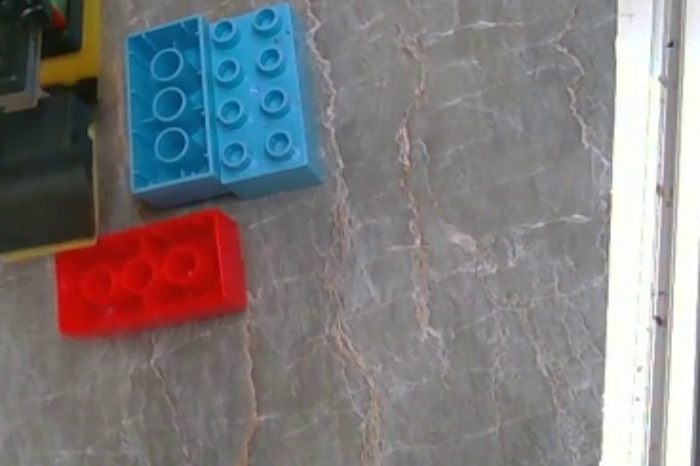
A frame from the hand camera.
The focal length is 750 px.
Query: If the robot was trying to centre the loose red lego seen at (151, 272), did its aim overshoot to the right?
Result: yes
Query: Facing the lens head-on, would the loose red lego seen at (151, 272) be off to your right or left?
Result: right
